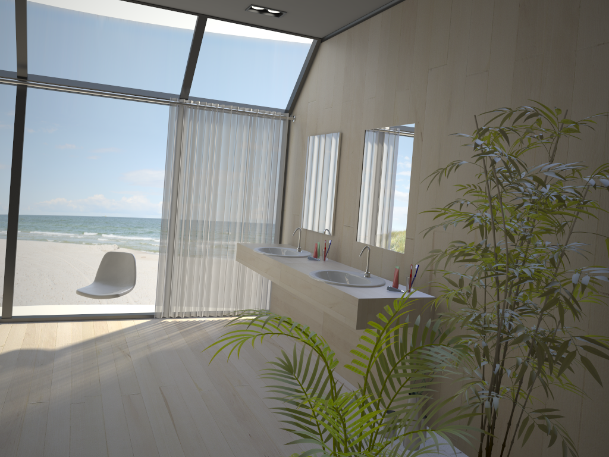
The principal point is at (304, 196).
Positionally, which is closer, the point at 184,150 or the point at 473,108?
the point at 473,108

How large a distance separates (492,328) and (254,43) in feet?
46.9

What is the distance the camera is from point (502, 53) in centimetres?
278

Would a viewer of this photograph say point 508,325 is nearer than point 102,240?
Yes

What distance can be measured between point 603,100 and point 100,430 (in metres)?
2.93

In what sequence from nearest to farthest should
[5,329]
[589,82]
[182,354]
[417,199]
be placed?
[589,82]
[417,199]
[182,354]
[5,329]

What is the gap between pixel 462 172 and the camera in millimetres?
3005

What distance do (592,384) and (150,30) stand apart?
14.6 metres

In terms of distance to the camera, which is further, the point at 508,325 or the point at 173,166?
the point at 173,166

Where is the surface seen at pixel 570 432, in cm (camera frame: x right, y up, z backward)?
(115, -102, -227)

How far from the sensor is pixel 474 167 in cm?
292

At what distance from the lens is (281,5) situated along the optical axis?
4.06m

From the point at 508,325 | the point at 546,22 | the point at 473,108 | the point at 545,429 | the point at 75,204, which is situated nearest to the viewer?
the point at 545,429

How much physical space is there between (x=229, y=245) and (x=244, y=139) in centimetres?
106

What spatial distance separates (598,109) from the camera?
2246 millimetres

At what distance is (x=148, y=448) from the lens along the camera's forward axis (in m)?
2.65

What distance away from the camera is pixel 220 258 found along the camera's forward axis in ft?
16.9

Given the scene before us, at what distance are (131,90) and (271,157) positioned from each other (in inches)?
57.8

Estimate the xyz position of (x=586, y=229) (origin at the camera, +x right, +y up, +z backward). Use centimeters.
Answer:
(121, -14, -226)

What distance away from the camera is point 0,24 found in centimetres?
1313

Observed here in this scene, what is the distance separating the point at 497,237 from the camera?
273 centimetres

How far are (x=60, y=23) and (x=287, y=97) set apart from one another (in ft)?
20.8

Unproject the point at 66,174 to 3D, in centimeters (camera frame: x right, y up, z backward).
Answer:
(-636, 59, -1405)
